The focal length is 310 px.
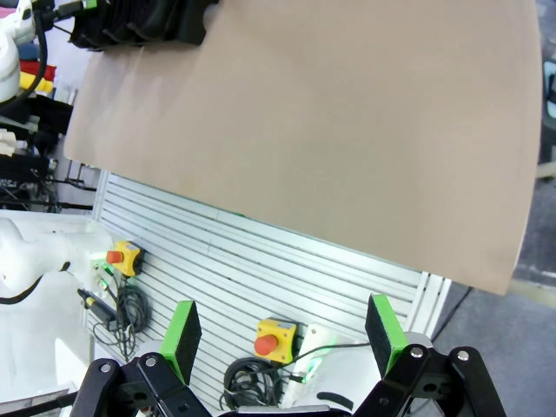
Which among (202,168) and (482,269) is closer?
(482,269)

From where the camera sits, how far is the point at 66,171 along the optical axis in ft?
8.000

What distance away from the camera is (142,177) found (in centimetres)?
67.0

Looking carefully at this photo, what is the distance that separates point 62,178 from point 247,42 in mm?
2717

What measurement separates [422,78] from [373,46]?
0.102 metres

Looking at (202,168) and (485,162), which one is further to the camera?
(202,168)

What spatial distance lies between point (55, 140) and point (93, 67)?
237.6 cm

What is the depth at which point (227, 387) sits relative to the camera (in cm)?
66.7

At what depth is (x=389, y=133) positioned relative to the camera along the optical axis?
1.491 feet

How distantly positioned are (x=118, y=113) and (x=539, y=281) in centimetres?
166.3

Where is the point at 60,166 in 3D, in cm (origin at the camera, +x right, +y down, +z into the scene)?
(-209.0, -46.5, 250.1)

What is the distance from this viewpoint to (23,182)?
2.260 m

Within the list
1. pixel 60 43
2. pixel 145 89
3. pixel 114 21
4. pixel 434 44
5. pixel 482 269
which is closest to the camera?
pixel 482 269

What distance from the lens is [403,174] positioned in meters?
0.445

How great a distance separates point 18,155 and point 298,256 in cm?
289.7

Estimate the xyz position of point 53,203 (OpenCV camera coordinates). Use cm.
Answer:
(-206.7, -10.2, 238.7)

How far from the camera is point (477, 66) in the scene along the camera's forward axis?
1.287 feet

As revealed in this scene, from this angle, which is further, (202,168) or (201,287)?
(201,287)

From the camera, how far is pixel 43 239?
695 mm

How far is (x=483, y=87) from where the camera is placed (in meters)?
0.390

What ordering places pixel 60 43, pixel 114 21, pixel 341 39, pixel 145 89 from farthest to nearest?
pixel 60 43, pixel 145 89, pixel 114 21, pixel 341 39

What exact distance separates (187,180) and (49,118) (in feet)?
5.553

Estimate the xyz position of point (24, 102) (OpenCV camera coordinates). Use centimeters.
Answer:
(-150.6, -66.5, 135.1)
